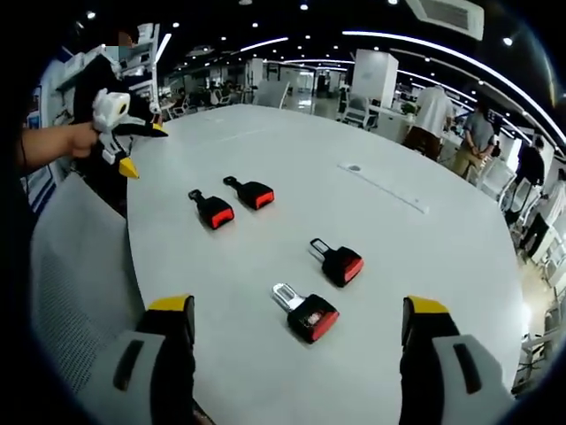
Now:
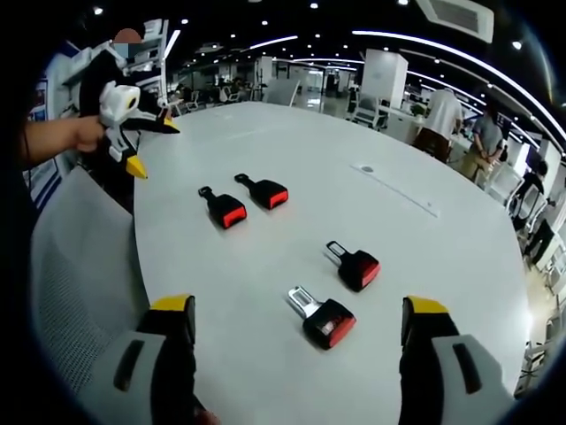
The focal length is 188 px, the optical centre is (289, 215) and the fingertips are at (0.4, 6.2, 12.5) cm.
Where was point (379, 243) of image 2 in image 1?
[367, 239]
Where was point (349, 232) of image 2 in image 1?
[334, 229]
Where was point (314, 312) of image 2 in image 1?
[297, 306]
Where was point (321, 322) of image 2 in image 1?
[304, 316]
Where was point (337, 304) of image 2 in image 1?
[319, 298]
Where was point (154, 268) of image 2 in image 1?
[148, 269]
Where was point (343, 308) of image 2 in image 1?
[325, 302]
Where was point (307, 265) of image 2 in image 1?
[293, 262]
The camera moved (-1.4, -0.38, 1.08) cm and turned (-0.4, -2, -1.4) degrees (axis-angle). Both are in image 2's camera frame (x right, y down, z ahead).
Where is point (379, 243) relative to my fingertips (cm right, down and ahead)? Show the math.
Match in image 1: (367, 239)
Lens distortion: small
Corrected for the turn = (367, 239) rotated by (0.4, 2, 1.4) degrees = (374, 240)
Parallax in x = 374 - 379 = -5 px, too small to triangulate
Depth by eye ≈ 30.6 cm
Right of the camera ≈ 16.1 cm
Down from the camera ≈ 4.8 cm
From the fingertips = (right, down, depth) - fingertips = (16.1, 4.8, 30.6) - (0.4, 6.2, 12.5) = (15.7, -1.4, 18.1) cm
If I closed now, would that point be between the fingertips? no
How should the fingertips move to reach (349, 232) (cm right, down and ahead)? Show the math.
Match in image 1: (334, 229)
Lens distortion: small
Corrected for the turn = (334, 229) rotated by (0.4, 2, 1.4) degrees = (341, 229)
Parallax in x = 341 - 349 = -8 px, too small to triangulate
Depth by eye ≈ 32.4 cm
Right of the camera ≈ 10.8 cm
Down from the camera ≈ 2.9 cm
From the fingertips = (right, down, depth) - fingertips = (10.8, 2.9, 32.4) - (0.4, 6.2, 12.5) = (10.4, -3.3, 19.9) cm
If I closed now, would that point be between the fingertips? no
